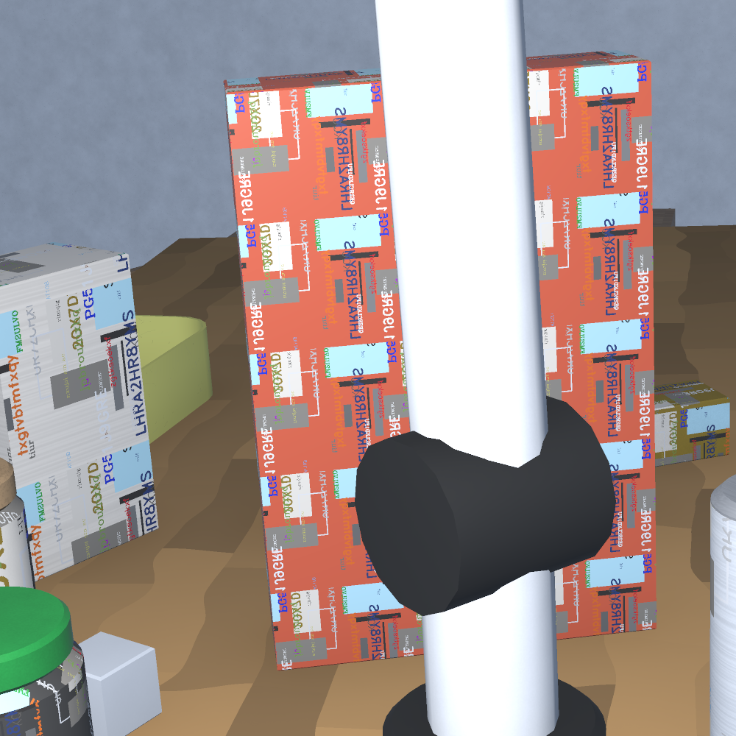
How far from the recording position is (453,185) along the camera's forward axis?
0.538m

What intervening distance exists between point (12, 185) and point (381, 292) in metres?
3.277

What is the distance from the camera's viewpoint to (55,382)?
0.852 meters

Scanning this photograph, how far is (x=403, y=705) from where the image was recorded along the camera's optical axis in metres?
0.635

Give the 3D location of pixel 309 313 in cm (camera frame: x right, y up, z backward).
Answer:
(-2.6, 2.4, -69.5)

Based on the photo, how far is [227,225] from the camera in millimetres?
3722

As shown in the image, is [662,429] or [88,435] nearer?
[88,435]

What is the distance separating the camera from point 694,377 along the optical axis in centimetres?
114.3

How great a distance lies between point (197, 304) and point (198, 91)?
2.280 metres

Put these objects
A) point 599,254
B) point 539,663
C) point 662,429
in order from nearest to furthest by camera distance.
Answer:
1. point 539,663
2. point 599,254
3. point 662,429

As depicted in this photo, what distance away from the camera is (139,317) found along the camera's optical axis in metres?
1.205

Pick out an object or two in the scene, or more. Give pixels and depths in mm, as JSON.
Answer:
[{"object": "block", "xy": [120, 684], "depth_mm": 686}]

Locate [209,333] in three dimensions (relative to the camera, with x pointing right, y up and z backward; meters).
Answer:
(-0.138, 0.030, -1.346)

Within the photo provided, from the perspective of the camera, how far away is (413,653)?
0.749 meters

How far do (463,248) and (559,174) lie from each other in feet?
0.533

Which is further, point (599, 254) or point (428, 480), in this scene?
point (599, 254)

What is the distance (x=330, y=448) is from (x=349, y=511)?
3.3 centimetres

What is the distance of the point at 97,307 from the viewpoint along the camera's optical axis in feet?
2.840
